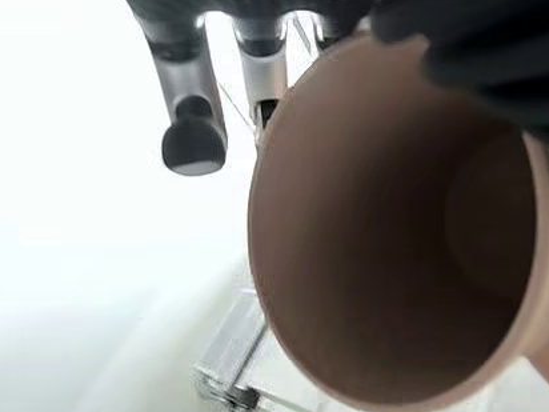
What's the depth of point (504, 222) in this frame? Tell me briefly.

From the lens, point (504, 222) is about 130 millimeters away.

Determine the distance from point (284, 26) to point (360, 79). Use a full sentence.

The actual distance between point (284, 26) and point (360, 79) is close to 24 millimeters.

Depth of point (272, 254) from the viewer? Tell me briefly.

The z-distance from the camera to point (272, 254) is 124 millimeters.

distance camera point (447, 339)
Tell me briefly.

The camera depth at point (447, 339) is 121 millimeters.

